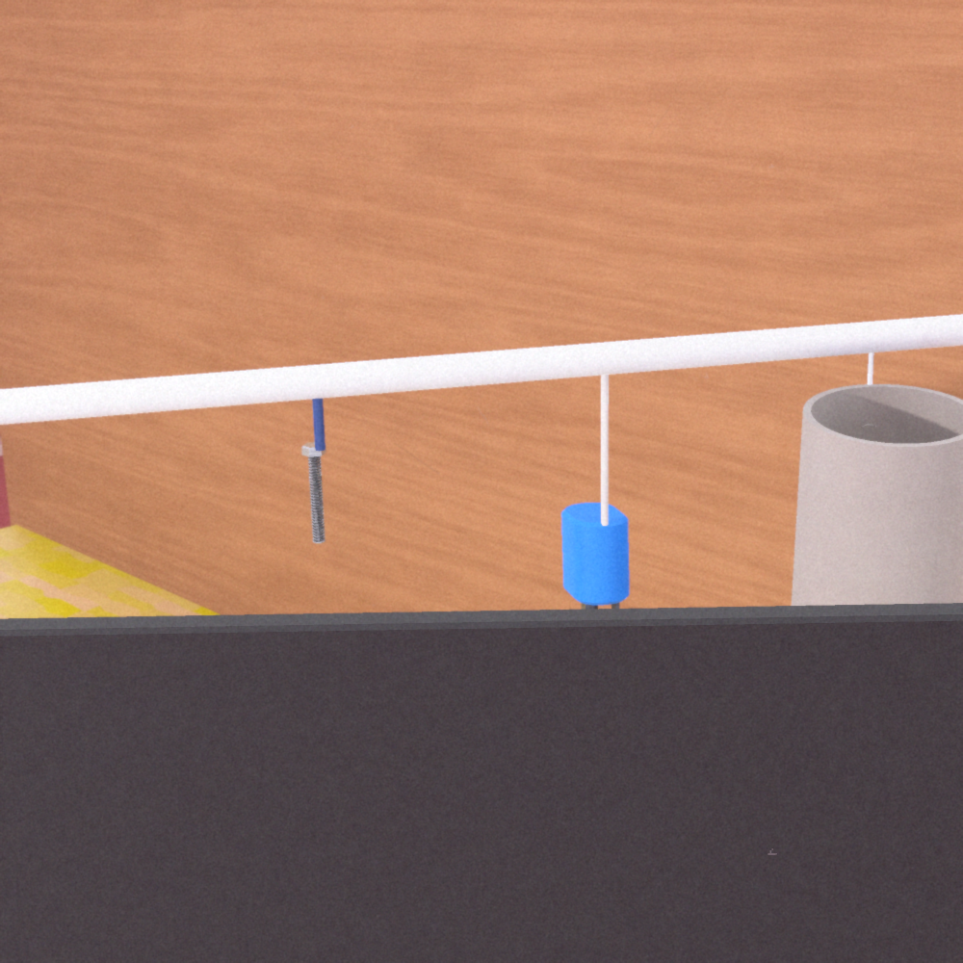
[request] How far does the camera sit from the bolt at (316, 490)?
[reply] About 0.631 meters
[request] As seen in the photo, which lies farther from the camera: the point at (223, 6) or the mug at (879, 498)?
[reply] The point at (223, 6)
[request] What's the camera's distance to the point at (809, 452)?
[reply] About 0.637 meters
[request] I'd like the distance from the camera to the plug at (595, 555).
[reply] About 0.662 meters
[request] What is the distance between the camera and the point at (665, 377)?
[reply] About 1.030 meters
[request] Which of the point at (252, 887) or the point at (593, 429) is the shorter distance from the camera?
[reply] The point at (252, 887)
